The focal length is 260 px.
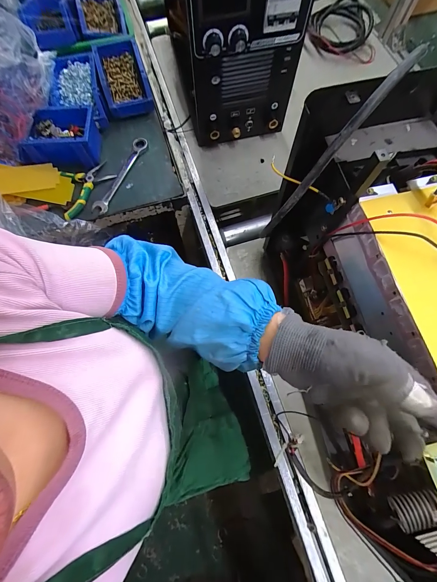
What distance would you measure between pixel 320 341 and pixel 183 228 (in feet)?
1.701

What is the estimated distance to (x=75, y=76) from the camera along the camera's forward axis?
0.593 m

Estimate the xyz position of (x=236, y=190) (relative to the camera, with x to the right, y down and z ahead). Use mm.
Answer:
(39, -226, 596)

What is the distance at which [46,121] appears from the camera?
55.8cm

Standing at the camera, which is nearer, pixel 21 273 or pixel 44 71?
pixel 21 273

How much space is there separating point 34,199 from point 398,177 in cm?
62.7

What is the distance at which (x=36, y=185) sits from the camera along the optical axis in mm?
542

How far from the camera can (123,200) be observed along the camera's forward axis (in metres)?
0.561

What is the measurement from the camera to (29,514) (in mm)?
154

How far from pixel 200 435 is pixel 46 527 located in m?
0.383

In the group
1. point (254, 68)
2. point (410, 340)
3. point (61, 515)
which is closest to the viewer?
point (61, 515)

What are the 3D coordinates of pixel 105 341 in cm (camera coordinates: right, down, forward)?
(-10.4, 4.7, 24.5)

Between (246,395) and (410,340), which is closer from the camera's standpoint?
(410,340)

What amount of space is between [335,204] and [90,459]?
0.333 m

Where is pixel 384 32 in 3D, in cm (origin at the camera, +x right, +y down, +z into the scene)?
(46.5, -72.4, 74.0)

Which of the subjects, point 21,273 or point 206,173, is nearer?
point 21,273

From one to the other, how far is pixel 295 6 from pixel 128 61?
0.403 meters

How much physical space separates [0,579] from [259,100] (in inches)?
28.45

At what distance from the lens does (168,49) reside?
0.747 meters

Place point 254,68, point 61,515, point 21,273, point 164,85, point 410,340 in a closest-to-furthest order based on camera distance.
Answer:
point 61,515
point 21,273
point 410,340
point 254,68
point 164,85

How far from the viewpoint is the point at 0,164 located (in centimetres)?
55.0

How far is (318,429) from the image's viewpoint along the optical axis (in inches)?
17.56

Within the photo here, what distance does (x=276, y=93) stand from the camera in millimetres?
551
